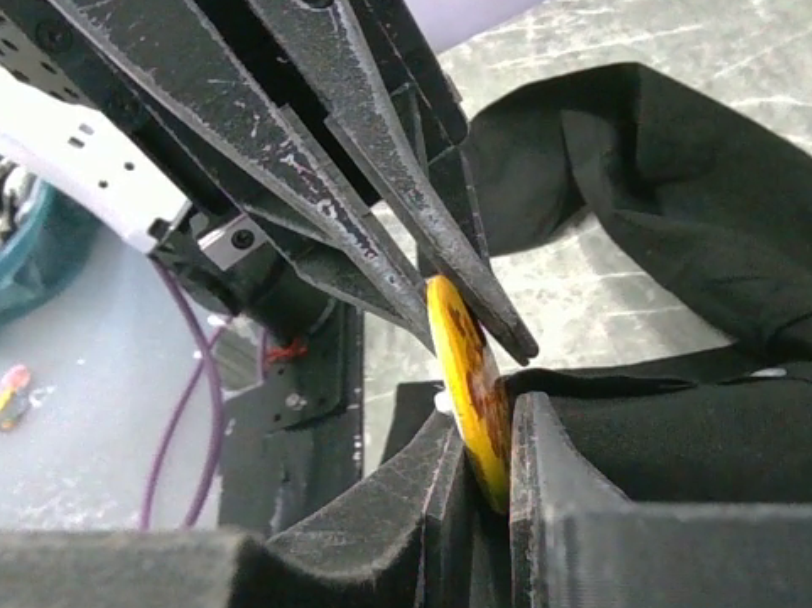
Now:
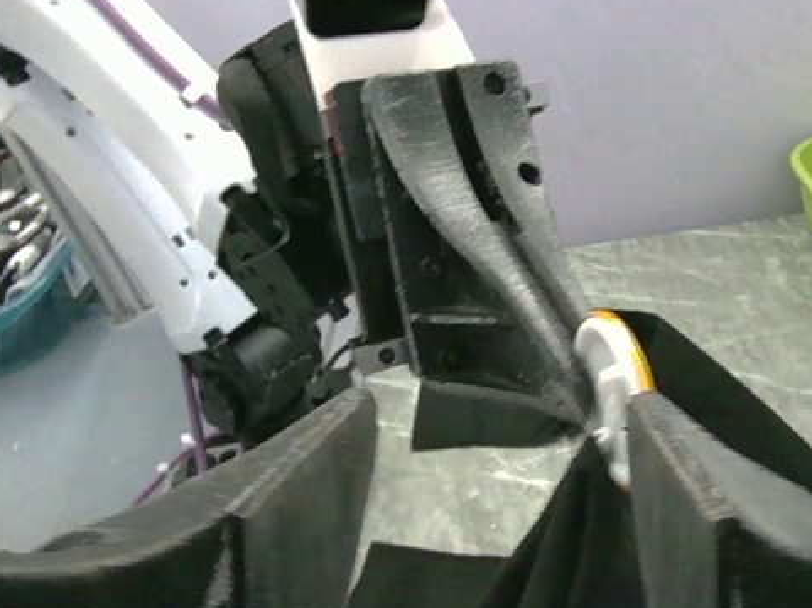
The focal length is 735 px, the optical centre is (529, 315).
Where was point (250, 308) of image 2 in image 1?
[180, 193]
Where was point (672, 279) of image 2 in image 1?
[671, 2]
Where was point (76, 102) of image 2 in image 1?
out of view
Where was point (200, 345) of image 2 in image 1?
[151, 241]
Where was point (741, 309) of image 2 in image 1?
[756, 17]
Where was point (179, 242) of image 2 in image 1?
[78, 143]
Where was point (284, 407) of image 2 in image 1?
[268, 276]
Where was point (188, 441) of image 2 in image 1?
[215, 323]
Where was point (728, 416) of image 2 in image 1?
[739, 161]
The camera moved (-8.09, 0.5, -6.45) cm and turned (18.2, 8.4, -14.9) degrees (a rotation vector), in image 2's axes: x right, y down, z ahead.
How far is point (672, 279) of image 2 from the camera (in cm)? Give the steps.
Match in image 1: (671, 2)
Lens distortion: small
With the camera's turn undone = (671, 2) rotated by (-18.2, -8.4, 14.9) degrees = (596, 283)
Parallax in x = 596 - 672 = -76 px
Pixels from centre = 596 - 529 = 67 px
Depth = (focal length * move right - pixels from centre * move ahead) / parallax = (735 * (-8.09) - 67 * (-6.45)) / (-76) = (-5946.15 - (-432.15)) / (-76) = -5514 / (-76) = 72.6 cm
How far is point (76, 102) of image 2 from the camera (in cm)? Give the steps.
Match in image 1: out of view, so can't triangulate
Depth by eye ~ 42.3 cm
